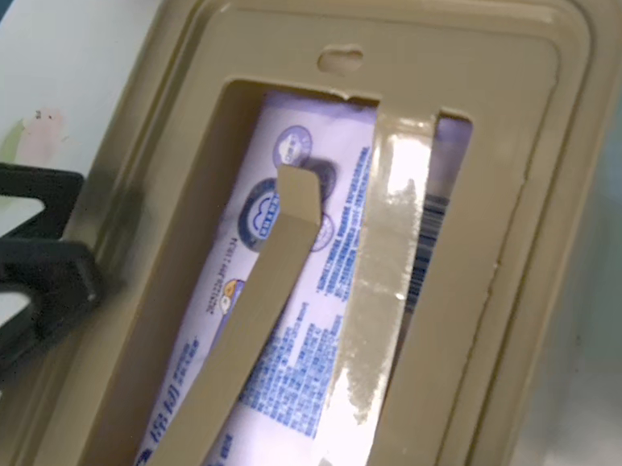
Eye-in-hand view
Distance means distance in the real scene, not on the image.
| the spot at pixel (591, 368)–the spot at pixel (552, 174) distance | 9.3 centimeters |
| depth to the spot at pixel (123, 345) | 15.9 centimeters |
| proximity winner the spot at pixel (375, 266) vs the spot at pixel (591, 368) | the spot at pixel (375, 266) |
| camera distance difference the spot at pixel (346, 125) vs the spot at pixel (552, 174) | 4.2 centimeters |
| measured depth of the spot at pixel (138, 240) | 16.6 centimeters |
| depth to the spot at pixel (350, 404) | 12.1 centimeters |
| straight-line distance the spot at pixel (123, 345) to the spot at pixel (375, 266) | 7.5 centimeters |
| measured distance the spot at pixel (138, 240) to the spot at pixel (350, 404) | 7.9 centimeters |
